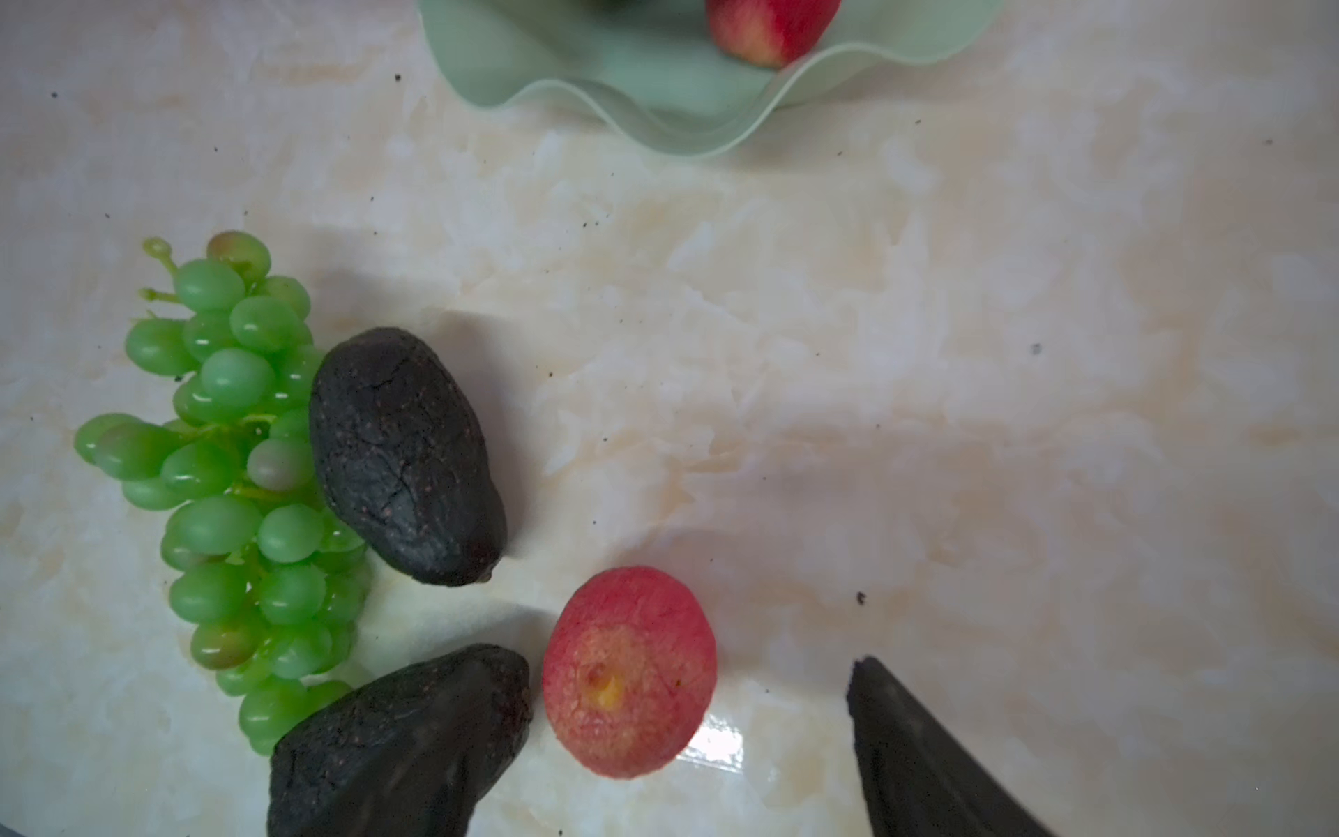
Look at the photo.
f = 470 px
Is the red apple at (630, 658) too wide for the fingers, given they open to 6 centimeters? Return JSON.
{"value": false}

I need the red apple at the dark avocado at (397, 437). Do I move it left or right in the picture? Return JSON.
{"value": "left"}

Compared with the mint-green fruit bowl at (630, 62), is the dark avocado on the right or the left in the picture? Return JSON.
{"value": "left"}

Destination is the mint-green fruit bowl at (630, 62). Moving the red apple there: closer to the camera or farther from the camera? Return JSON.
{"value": "farther"}

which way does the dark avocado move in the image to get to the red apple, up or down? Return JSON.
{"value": "down"}

